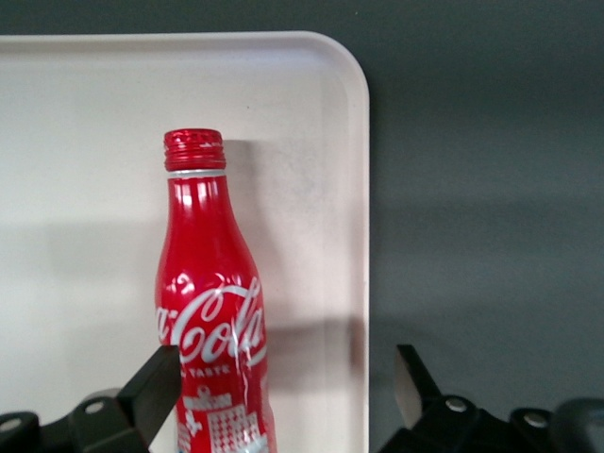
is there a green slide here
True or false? False
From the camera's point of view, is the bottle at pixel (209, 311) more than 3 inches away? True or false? True
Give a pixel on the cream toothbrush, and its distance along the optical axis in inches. I can't tell, because I don't see any cream toothbrush.
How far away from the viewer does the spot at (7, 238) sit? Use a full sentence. The spot at (7, 238) has a depth from the camera of 8.0 inches.
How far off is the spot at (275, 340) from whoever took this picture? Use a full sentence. The range from the camera to the spot at (275, 340) is 8.4 inches.
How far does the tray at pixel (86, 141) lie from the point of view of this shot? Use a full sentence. The z-distance from the camera to the tray at pixel (86, 141) is 7.8 inches.
